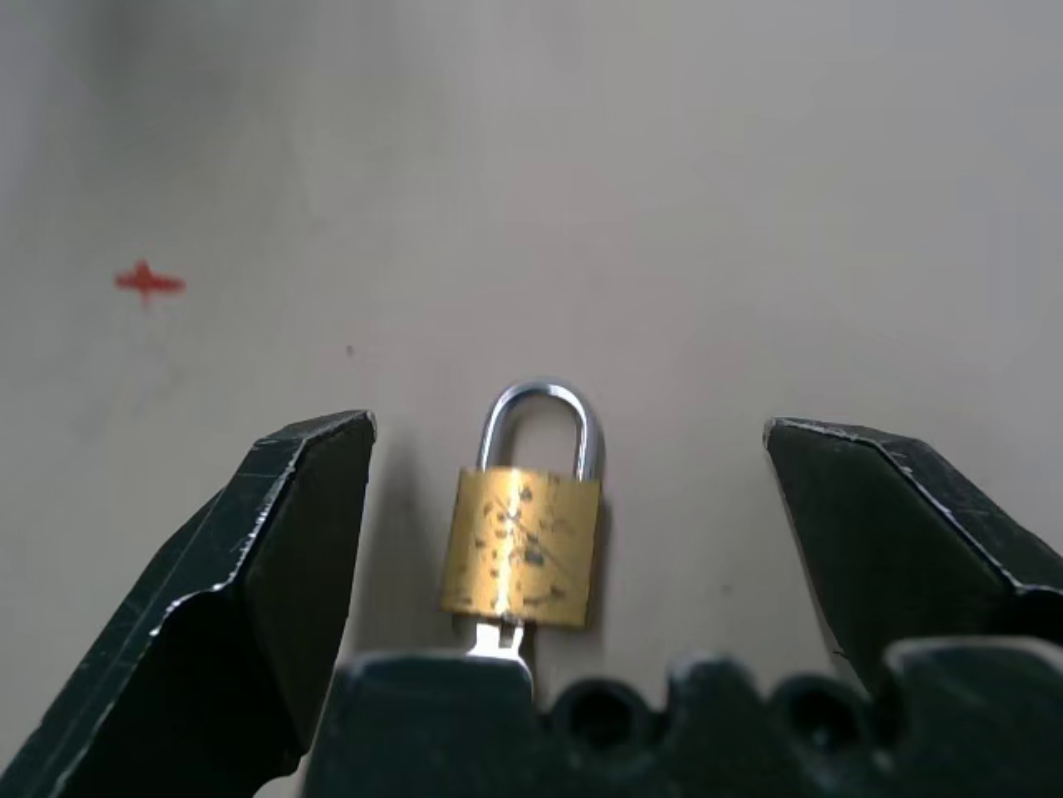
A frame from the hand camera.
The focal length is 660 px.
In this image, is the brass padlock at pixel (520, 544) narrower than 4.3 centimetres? Yes
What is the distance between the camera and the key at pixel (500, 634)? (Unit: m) Around 0.101 metres
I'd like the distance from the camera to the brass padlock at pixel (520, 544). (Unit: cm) Around 9.7 centimetres
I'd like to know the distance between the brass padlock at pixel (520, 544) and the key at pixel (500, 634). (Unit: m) Around 0.015 metres
